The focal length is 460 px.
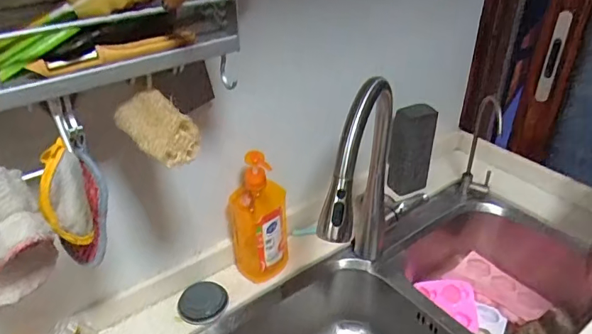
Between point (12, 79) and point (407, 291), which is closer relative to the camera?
point (12, 79)

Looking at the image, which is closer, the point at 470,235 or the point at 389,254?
the point at 389,254

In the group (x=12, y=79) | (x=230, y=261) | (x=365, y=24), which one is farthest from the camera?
(x=230, y=261)

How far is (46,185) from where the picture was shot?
0.453 m

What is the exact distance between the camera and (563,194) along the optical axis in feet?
3.469

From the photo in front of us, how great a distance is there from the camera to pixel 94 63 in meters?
0.473

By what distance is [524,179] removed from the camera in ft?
3.610

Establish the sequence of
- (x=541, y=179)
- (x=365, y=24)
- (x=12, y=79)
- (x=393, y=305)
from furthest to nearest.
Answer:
(x=541, y=179), (x=393, y=305), (x=365, y=24), (x=12, y=79)

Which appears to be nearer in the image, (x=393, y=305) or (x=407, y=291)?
(x=407, y=291)

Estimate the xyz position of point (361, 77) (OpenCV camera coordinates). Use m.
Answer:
(0.144, -0.197, 1.010)

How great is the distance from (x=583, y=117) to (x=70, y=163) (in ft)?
4.322

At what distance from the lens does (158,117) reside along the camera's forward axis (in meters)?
0.491

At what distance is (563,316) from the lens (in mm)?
962

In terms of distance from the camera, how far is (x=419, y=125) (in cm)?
101.8

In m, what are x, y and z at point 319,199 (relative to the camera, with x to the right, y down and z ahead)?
(0.056, 0.076, 1.085)

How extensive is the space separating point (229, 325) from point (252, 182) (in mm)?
251

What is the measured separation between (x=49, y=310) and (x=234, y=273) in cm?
30.6

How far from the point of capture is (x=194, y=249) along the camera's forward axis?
0.828 m

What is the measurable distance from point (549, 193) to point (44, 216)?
1.033m

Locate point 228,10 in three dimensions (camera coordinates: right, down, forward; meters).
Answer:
(-0.080, -0.185, 0.546)

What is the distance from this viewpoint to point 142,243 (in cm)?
78.3

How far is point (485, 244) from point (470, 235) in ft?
0.124

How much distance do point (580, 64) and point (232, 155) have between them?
89.7 centimetres
